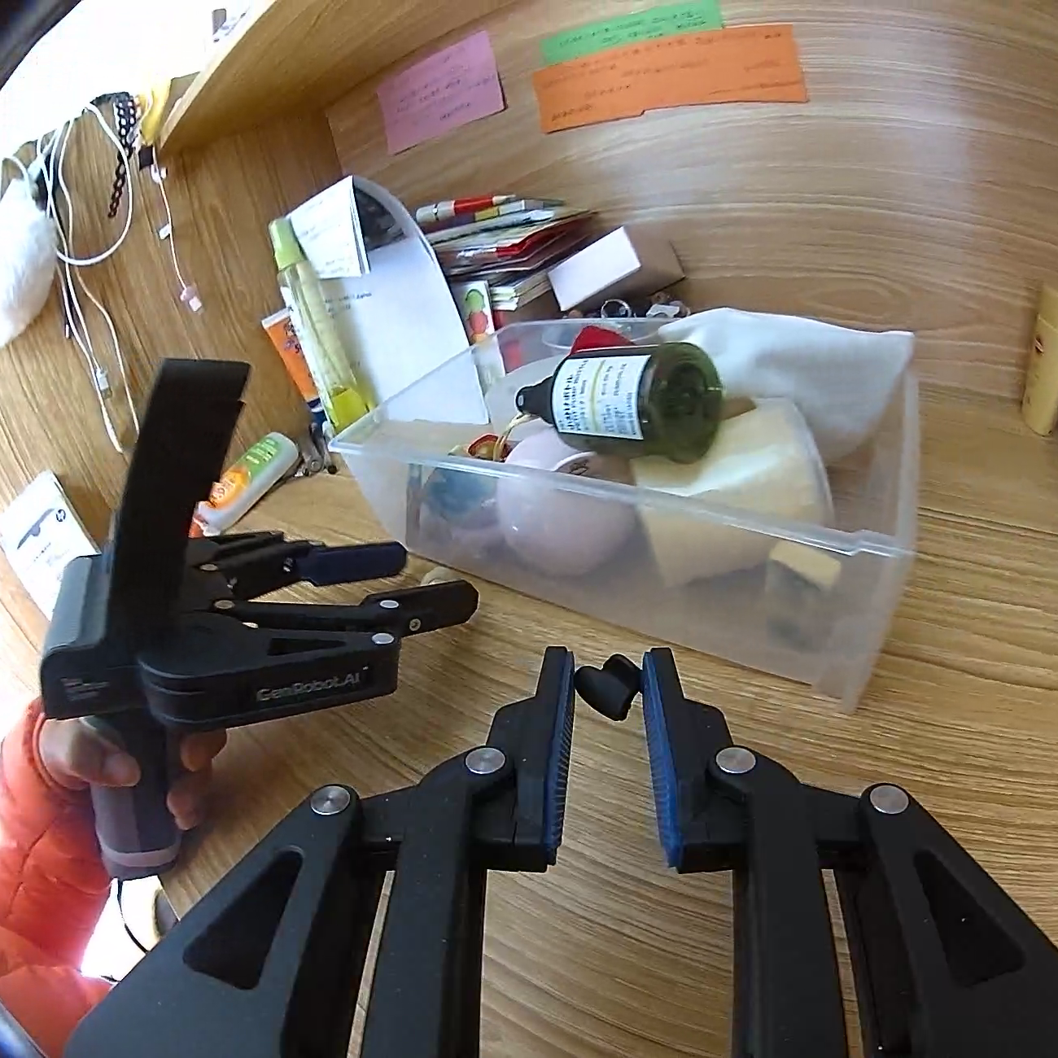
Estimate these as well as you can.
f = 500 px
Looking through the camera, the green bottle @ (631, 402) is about 6.0 in away.
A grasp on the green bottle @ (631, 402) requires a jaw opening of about 1.5 in.
